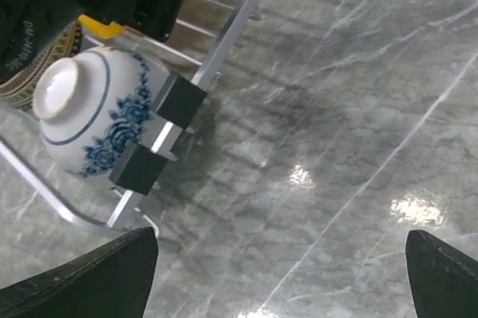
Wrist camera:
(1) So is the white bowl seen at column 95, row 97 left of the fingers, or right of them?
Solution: left
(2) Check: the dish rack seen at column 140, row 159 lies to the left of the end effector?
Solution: yes
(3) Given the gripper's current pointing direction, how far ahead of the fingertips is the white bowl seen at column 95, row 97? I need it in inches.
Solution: around 6.3 in
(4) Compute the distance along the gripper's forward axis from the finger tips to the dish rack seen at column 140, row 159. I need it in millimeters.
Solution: around 117 mm
